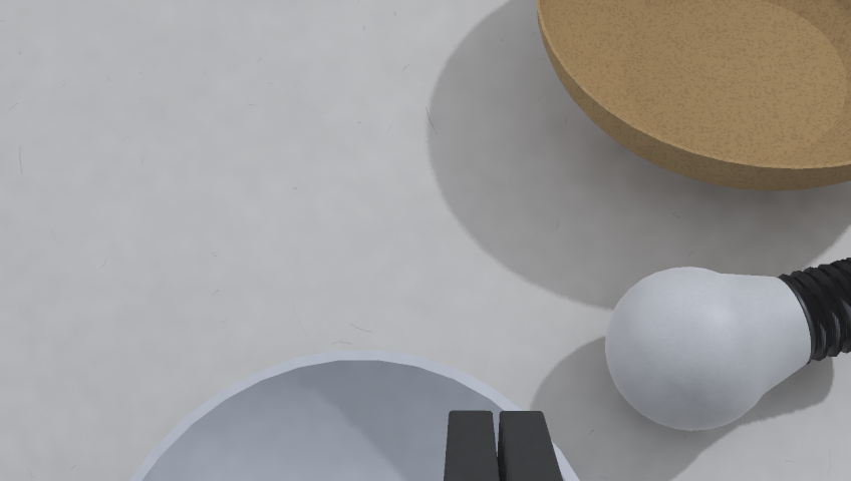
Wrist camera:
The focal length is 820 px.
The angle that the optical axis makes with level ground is 60 deg.
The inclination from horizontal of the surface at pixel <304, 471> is 31 deg.
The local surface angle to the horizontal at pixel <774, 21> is 0 deg.
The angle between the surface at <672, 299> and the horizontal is 22 deg.
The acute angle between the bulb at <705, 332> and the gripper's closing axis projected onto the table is 14 deg.
